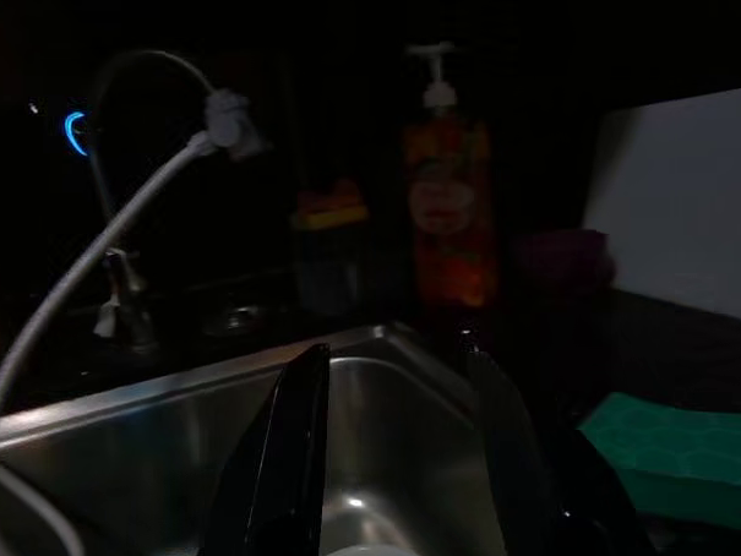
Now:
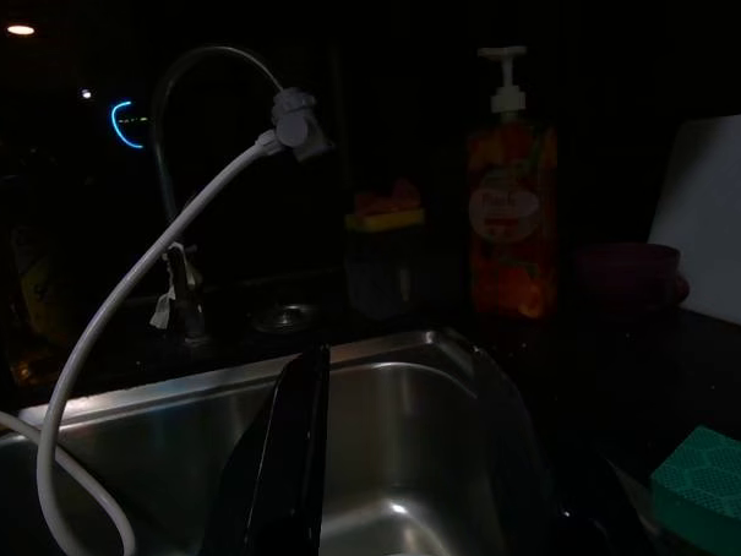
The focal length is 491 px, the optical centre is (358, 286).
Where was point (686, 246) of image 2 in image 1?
[614, 230]
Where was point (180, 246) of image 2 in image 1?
[122, 253]
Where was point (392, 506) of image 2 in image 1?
[350, 500]
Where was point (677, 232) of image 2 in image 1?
[607, 216]
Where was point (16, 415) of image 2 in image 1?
out of view
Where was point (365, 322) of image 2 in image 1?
[315, 320]
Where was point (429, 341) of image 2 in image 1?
[379, 335]
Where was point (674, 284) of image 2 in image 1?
[603, 266]
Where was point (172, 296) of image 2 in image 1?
[116, 304]
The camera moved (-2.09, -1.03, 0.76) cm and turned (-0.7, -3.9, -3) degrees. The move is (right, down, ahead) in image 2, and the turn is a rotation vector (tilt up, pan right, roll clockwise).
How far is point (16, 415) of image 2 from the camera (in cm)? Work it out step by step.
Match in image 1: out of view, so can't triangulate
Depth ≈ 45.1 cm
